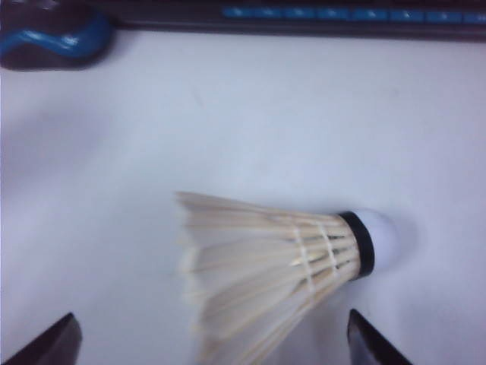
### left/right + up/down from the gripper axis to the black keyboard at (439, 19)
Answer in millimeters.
123 right / 55 up

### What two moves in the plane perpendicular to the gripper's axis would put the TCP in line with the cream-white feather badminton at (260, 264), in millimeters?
14 right / 26 down

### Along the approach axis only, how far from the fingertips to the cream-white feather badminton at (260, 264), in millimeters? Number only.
46

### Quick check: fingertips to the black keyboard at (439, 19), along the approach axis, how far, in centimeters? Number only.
17.4

